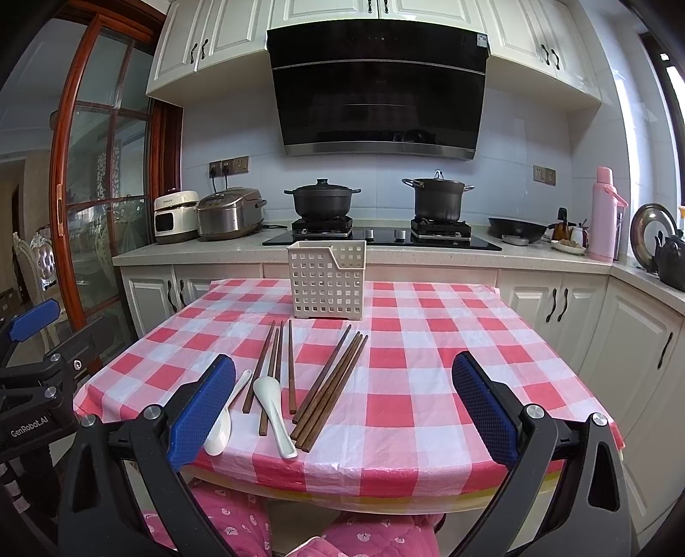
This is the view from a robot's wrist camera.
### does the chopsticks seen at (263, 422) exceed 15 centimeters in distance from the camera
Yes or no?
Yes.

